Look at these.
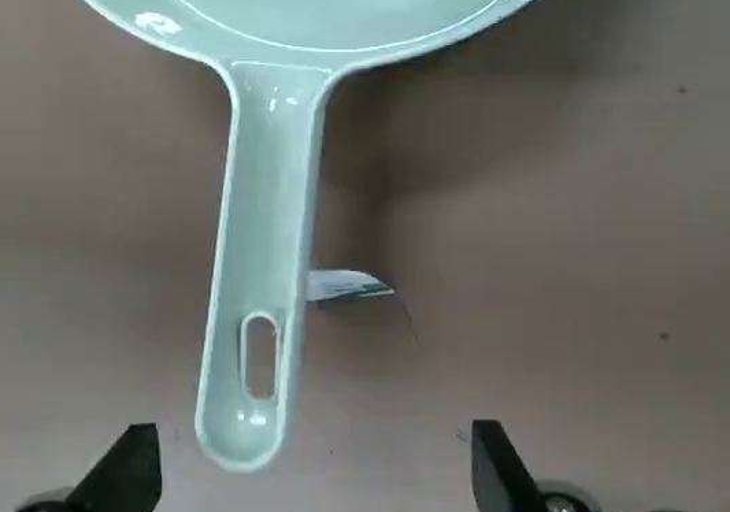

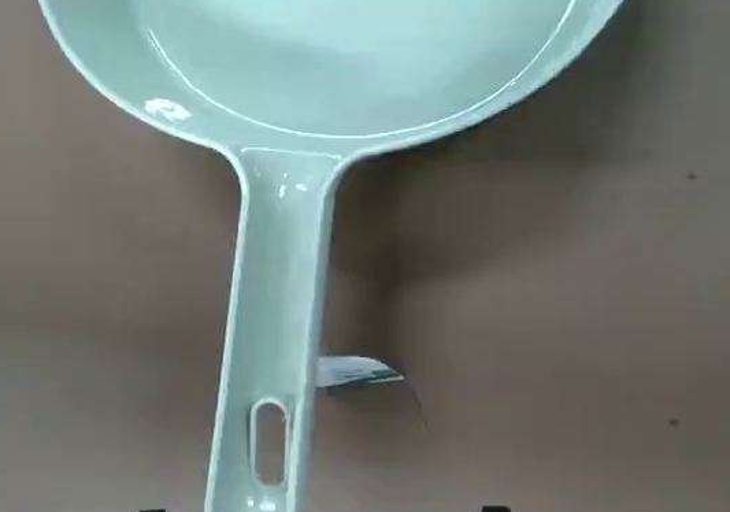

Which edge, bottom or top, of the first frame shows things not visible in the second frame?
Bottom
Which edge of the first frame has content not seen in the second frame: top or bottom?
Bottom
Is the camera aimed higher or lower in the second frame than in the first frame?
Higher
